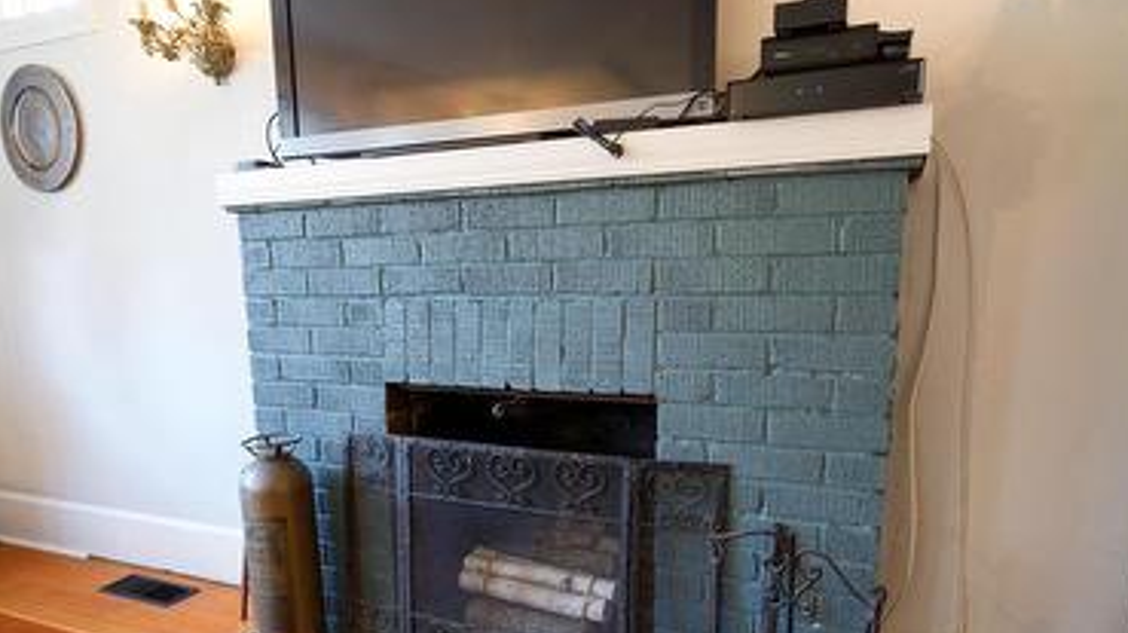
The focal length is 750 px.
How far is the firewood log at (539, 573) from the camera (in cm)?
192.5
